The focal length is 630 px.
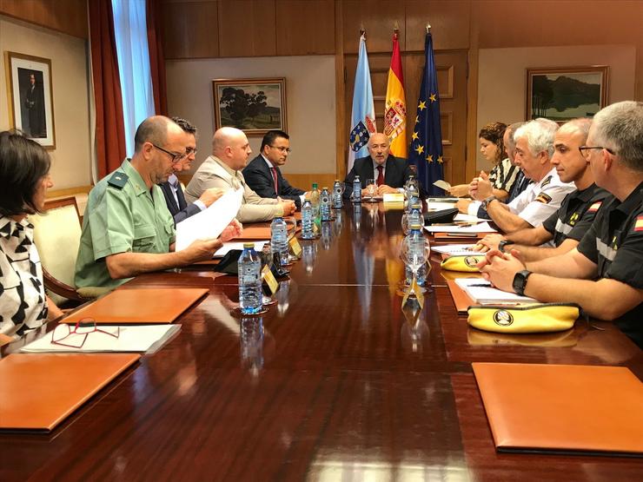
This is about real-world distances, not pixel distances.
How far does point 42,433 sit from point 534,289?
134 cm

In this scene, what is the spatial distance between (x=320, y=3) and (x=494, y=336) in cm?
611

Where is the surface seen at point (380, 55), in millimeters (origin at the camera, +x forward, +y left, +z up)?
(7020, -657, 2082)

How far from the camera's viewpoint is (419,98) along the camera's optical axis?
6910 mm

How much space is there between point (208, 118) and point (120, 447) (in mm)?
6498

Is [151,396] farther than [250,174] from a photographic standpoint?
No

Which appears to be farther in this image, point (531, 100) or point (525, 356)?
point (531, 100)

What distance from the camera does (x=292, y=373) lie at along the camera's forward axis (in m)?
1.27

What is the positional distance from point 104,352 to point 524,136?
2.75m

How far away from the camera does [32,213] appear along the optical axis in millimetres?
2023

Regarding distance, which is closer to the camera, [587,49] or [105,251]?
[105,251]

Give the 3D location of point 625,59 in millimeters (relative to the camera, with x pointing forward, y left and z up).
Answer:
(6730, -3260, 1949)

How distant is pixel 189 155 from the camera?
13.1 feet

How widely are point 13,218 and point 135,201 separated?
2.39 ft

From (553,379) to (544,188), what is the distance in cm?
247

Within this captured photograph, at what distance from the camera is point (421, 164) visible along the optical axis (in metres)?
7.00

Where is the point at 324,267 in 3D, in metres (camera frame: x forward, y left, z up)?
(2.42, -0.01, -0.10)

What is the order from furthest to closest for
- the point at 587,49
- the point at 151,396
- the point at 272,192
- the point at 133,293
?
1. the point at 587,49
2. the point at 272,192
3. the point at 133,293
4. the point at 151,396

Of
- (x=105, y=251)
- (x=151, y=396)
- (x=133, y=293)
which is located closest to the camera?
(x=151, y=396)

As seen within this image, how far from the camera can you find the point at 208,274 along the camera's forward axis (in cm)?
230

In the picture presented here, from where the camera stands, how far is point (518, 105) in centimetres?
688

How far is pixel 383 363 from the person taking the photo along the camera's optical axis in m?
1.32

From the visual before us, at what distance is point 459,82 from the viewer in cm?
690
